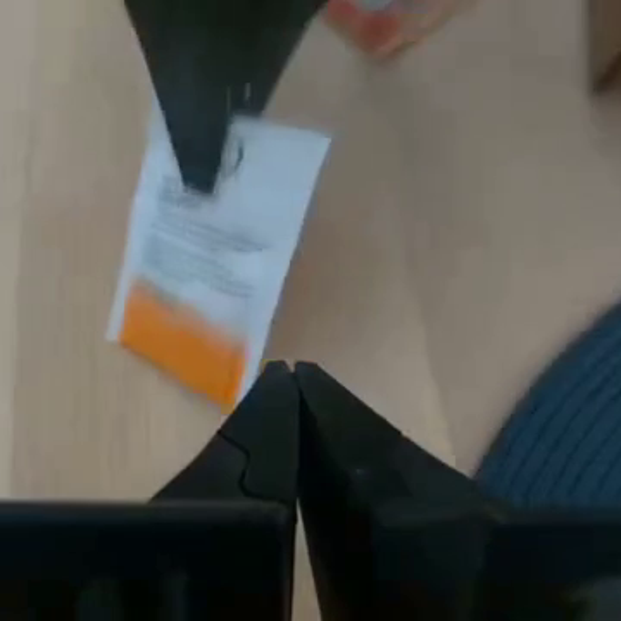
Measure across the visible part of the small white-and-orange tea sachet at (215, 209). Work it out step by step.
Physical span ≈ 7.7 cm
Endpoints: (165, 369), (245, 117)
Span in pixels = √((245 - 165)² + (369 - 117)²) = 264 px
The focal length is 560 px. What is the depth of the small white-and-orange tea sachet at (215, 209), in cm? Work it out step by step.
Depth = focal length · physical span / span in pixels = 560 · 7.7 / 264 = 16.3 cm
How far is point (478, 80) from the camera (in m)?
0.210
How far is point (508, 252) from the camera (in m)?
0.186
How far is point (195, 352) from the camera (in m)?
0.166
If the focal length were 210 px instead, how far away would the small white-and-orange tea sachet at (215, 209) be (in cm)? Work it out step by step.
Depth = focal length · physical span / span in pixels = 210 · 7.7 / 264 = 6.1 cm
